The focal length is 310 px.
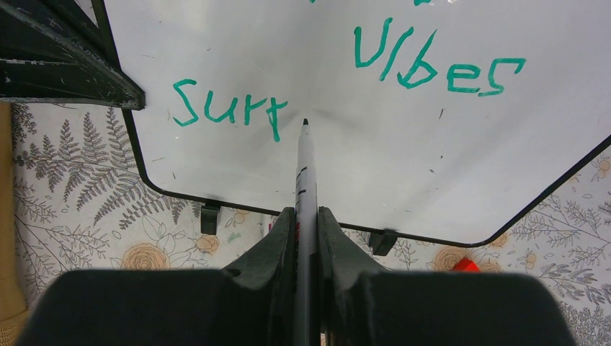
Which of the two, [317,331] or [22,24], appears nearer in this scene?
[317,331]

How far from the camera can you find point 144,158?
223 mm

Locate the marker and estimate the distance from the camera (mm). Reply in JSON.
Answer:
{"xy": [305, 170], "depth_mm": 148}

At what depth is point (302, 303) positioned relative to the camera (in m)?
0.09

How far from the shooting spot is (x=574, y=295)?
1.086 ft

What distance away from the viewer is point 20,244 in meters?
0.26

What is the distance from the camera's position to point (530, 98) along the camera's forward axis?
0.561 ft

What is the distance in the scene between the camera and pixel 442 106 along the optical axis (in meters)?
0.18

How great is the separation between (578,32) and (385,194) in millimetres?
141

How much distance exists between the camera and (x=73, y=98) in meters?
0.18

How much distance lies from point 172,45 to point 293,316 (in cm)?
14.6

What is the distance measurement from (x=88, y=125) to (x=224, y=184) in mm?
134

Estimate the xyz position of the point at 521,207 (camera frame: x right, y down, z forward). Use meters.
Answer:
(0.164, 0.023, 0.237)

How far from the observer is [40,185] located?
0.847ft

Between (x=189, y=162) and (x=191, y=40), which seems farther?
(x=189, y=162)

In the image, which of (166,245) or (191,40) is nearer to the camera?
(191,40)

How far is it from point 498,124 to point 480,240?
0.428ft

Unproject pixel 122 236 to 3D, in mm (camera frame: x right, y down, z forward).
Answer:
(-161, 52, 268)
